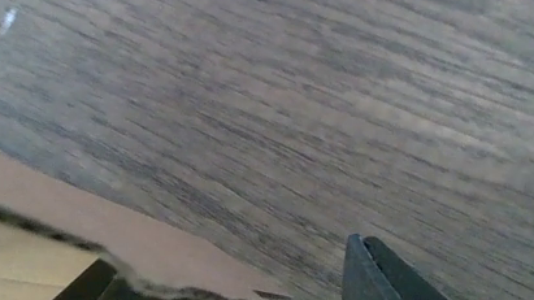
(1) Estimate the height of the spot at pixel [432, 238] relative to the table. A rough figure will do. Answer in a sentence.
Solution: Its height is 0 inches.
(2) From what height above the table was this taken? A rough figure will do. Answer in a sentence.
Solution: It's 5 inches up.
